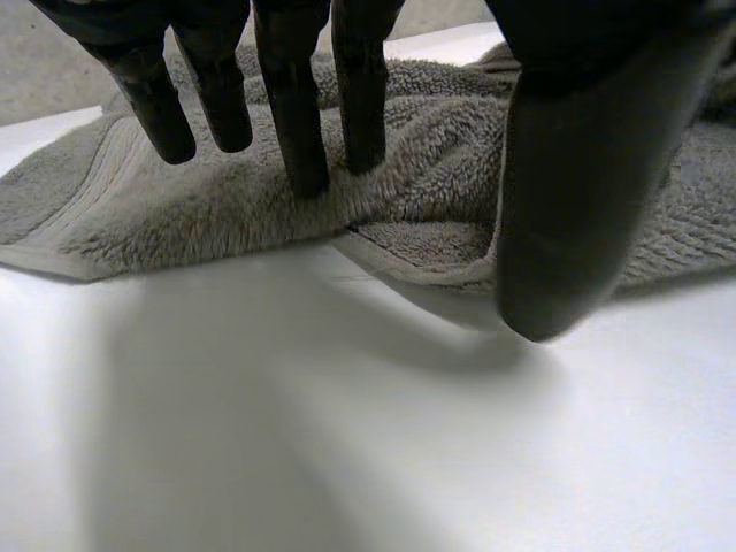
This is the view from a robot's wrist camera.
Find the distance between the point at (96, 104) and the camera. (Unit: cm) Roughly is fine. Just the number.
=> 53
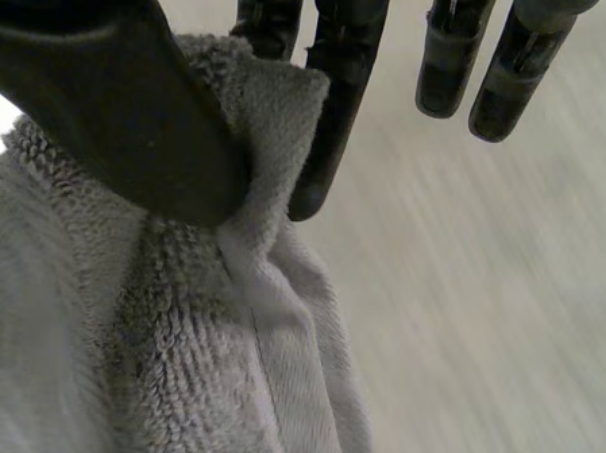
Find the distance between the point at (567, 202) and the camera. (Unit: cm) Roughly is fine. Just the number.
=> 55
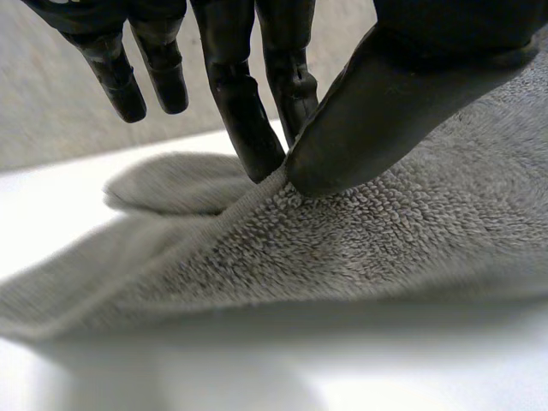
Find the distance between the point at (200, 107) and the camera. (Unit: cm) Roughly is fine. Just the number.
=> 65
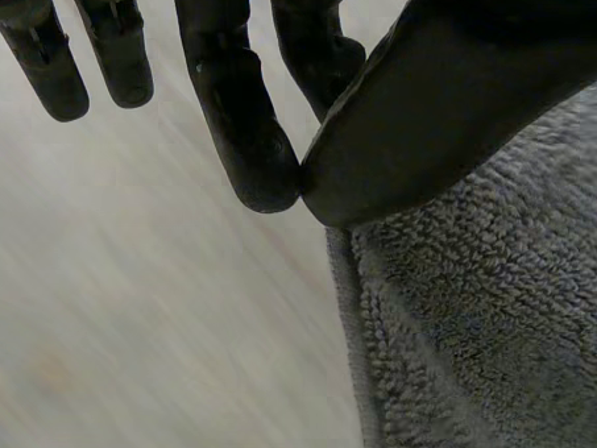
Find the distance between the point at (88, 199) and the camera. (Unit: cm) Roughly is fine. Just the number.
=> 57
